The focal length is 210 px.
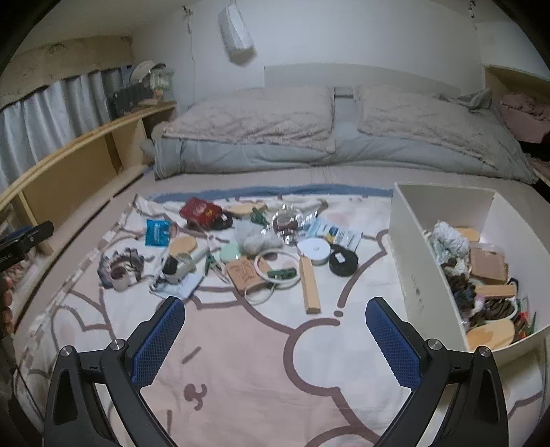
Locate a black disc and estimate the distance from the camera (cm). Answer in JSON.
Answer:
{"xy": [342, 261], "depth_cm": 33.0}

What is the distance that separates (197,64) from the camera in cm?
92.4

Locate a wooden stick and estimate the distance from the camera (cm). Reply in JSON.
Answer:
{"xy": [309, 284], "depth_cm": 30.1}

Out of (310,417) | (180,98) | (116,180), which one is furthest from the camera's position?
(180,98)

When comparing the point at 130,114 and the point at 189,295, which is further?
the point at 130,114

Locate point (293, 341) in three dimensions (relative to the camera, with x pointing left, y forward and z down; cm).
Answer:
(-2.3, 24.0, 14.8)

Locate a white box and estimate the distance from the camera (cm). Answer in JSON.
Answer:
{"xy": [409, 262], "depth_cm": 25.5}

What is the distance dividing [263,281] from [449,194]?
14.93 inches

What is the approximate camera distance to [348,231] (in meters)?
0.396

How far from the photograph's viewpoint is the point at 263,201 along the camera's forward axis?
1.615 ft

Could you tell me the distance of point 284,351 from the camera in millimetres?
229

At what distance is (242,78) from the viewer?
3.177ft

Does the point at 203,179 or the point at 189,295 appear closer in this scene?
the point at 189,295

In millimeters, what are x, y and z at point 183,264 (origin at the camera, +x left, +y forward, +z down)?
(166, 354, 72)

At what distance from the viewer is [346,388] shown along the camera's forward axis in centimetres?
17.6

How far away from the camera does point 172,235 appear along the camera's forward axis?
467 millimetres

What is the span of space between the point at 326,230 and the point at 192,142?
0.649 m

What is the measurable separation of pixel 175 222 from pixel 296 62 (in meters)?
1.000

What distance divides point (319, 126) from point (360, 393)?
0.776 metres

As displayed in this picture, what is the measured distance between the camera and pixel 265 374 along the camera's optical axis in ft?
0.672

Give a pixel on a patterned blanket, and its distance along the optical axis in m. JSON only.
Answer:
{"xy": [239, 345], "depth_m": 0.241}
